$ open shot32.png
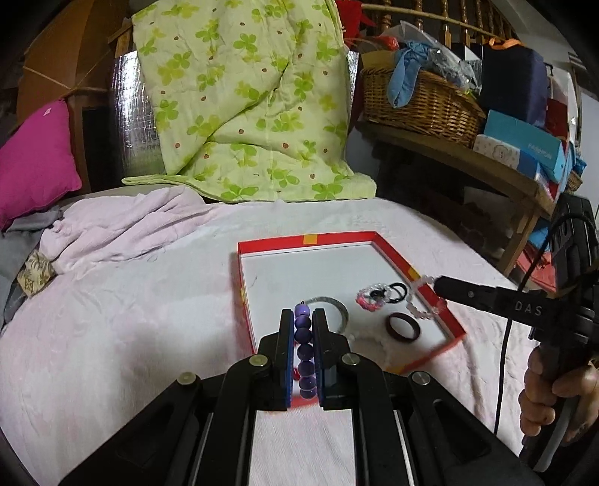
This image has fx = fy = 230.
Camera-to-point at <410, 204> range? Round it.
41 inches
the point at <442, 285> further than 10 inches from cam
no
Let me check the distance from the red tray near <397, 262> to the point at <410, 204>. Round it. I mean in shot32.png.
32 inches
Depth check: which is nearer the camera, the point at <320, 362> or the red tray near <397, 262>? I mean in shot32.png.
the point at <320, 362>
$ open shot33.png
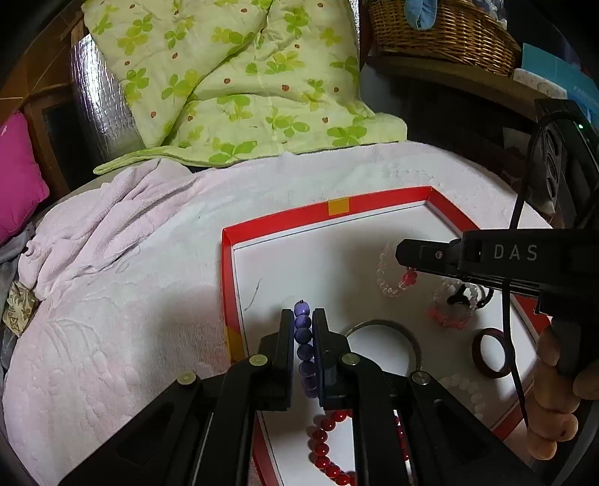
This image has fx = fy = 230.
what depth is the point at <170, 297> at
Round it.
8 inches
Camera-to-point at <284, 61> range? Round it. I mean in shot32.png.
25 inches
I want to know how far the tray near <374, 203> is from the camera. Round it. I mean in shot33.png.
10 inches
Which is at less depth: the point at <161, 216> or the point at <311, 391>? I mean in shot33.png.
the point at <311, 391>
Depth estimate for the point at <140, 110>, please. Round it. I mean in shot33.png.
17 inches
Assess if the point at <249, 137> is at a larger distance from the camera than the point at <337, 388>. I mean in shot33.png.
yes
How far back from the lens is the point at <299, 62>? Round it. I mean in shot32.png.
25 inches
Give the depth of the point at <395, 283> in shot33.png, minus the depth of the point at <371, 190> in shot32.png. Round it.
-21 inches
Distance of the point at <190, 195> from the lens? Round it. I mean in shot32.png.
21 inches
